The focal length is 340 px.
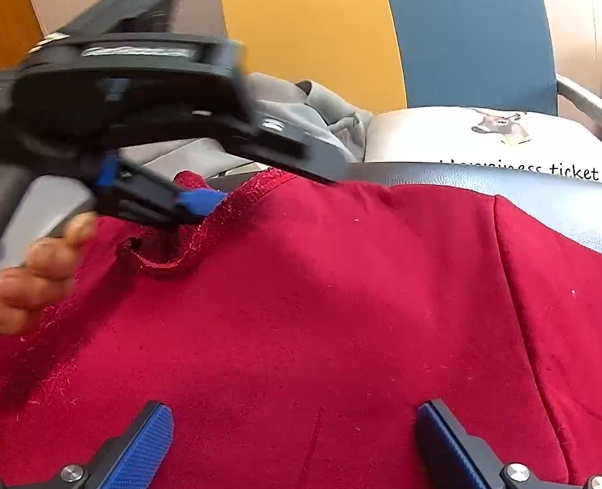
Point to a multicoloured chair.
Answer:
(410, 20)

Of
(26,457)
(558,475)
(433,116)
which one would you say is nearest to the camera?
(558,475)

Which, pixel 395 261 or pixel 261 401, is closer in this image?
pixel 261 401

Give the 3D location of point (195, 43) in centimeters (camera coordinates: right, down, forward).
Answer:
(-3.4, -7.1, 9.5)

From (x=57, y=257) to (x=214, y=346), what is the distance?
0.271ft

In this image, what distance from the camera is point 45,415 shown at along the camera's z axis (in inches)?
4.63

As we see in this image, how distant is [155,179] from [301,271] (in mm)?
101

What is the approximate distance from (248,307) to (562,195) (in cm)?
23.8

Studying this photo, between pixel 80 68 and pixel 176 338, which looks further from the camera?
pixel 176 338

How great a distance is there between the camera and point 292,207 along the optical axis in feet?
0.61

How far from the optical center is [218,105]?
0.11m

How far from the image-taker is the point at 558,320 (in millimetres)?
116

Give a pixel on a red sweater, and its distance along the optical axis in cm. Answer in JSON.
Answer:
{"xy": [328, 363], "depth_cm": 12.2}

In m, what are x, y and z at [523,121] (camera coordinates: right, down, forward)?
(0.376, -0.230, 0.454)

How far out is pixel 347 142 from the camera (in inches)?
24.51

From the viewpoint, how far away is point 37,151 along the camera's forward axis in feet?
0.32

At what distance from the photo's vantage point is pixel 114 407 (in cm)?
11.9

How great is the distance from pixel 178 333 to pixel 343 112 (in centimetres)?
61.9

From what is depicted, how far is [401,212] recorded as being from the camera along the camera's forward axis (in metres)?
0.19

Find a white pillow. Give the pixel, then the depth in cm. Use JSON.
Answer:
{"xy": [491, 140], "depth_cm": 43.3}
